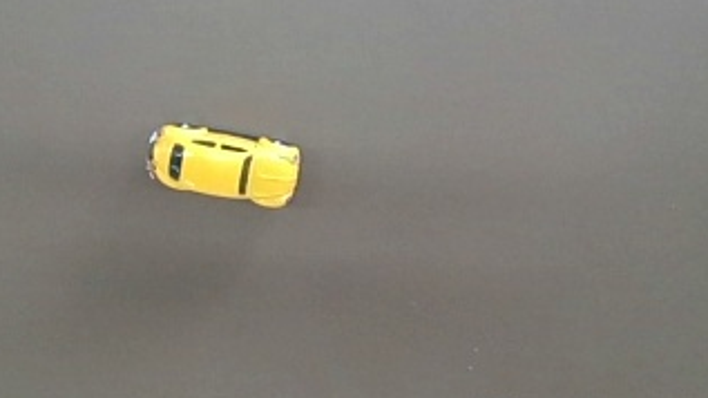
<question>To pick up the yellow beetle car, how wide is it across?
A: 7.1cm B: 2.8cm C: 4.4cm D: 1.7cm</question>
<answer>C</answer>
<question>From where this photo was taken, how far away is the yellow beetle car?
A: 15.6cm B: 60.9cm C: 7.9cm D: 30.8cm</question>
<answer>B</answer>
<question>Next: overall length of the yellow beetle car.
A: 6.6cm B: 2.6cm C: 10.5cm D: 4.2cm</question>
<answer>C</answer>
